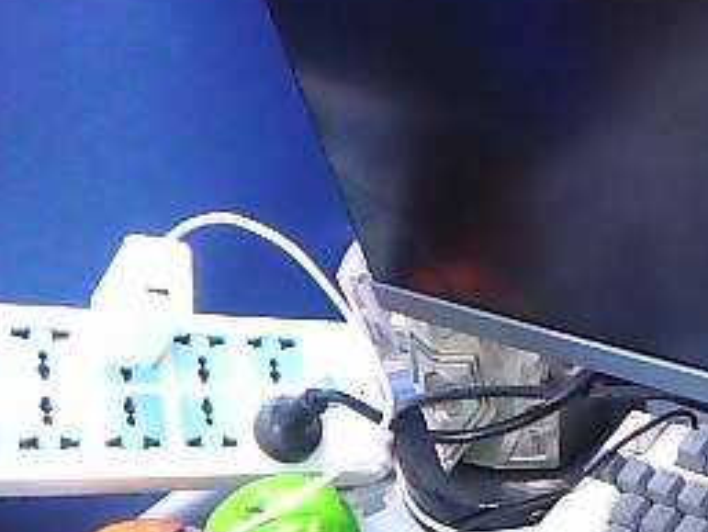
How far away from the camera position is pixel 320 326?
76.7 cm

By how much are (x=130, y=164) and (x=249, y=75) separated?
0.318ft

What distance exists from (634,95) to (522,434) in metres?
0.302

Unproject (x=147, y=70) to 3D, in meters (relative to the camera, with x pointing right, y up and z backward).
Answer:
(-0.115, 0.109, -0.754)

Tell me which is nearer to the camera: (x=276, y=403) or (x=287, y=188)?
(x=276, y=403)

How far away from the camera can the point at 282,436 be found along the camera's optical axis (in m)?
0.702

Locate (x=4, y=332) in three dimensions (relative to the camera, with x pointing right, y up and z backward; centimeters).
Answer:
(-17.4, -3.5, -66.6)

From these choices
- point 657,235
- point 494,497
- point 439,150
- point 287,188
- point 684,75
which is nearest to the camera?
point 684,75

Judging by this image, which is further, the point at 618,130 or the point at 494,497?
the point at 494,497

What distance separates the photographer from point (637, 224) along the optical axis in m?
0.425

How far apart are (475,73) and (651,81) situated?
0.078 meters

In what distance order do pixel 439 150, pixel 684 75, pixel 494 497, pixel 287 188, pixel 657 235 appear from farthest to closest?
1. pixel 287 188
2. pixel 494 497
3. pixel 439 150
4. pixel 657 235
5. pixel 684 75

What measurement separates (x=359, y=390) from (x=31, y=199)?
0.209m

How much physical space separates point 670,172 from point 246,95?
0.445m

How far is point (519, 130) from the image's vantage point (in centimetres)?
44.1

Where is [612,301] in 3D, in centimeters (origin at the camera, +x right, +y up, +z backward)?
(9.6, -1.3, -46.1)

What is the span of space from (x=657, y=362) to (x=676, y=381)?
0.41 inches

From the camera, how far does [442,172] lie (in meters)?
0.491

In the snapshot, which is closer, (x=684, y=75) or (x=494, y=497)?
(x=684, y=75)

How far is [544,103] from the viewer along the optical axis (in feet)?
1.388

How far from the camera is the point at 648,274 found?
43.6 centimetres

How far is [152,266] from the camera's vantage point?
0.649 meters

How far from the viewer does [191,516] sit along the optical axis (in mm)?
741
